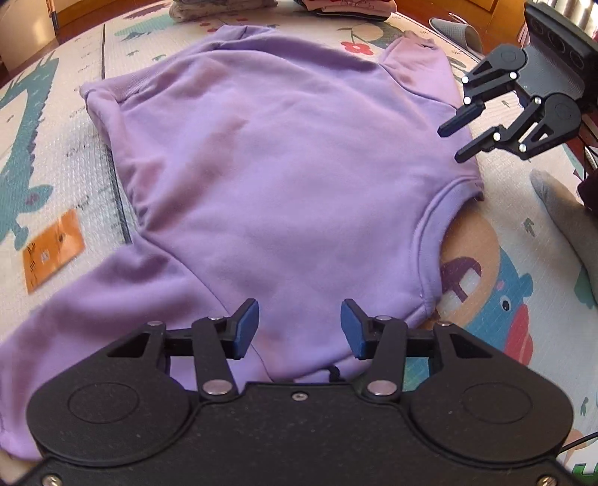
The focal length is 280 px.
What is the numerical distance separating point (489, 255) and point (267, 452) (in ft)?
0.929

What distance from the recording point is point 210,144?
9.69 inches

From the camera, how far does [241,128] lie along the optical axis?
0.265 m

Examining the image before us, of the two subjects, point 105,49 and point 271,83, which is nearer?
point 271,83

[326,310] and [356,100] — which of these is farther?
[356,100]

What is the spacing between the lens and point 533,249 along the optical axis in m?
0.244

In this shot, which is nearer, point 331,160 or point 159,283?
point 159,283

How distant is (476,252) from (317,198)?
169mm

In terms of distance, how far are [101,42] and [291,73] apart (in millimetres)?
932

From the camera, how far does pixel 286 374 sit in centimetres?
15.7

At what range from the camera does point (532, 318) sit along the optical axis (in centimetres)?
20.2

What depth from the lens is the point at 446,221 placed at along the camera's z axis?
0.747 feet

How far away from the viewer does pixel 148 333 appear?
0.078m

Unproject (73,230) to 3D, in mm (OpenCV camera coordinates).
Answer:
(-249, -11, 231)

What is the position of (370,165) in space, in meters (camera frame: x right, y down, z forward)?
(0.067, -0.072, 0.252)

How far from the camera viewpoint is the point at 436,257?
8.25 inches

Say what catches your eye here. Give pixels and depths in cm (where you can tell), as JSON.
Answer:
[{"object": "grey slipper", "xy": [456, 34]}, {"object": "orange card", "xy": [53, 251]}, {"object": "cartoon play mat", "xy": [505, 262], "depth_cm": 23.4}, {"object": "lilac sweatshirt", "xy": [281, 169], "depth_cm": 24.3}]

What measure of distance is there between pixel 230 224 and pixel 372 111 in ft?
0.699
